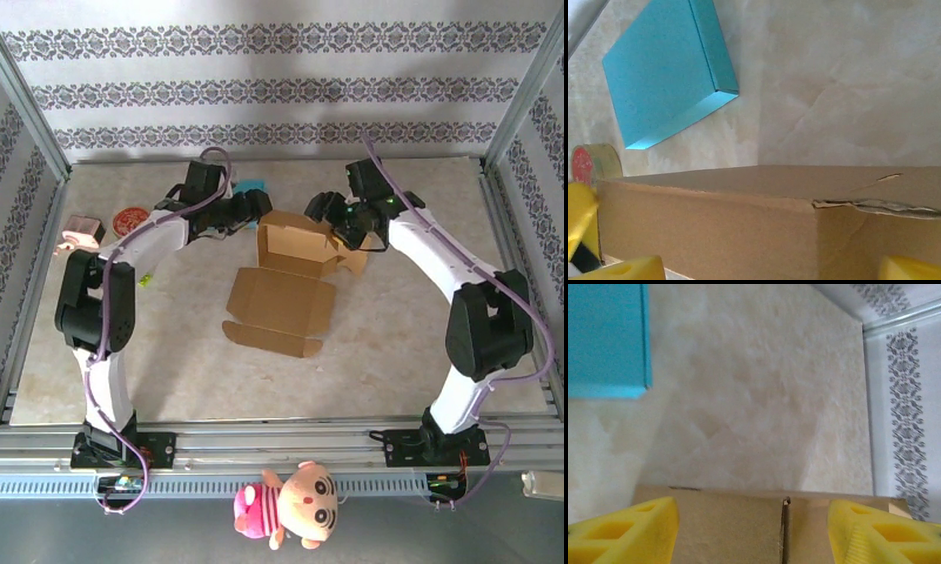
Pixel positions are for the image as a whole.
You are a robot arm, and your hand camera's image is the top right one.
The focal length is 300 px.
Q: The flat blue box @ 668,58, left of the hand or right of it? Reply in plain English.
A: With respect to the fingers, the flat blue box @ 668,58 is located on the left.
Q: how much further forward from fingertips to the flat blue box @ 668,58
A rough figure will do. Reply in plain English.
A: Moving straight along its axis, the tool tip reaches the level of the flat blue box @ 668,58 after 26 centimeters.
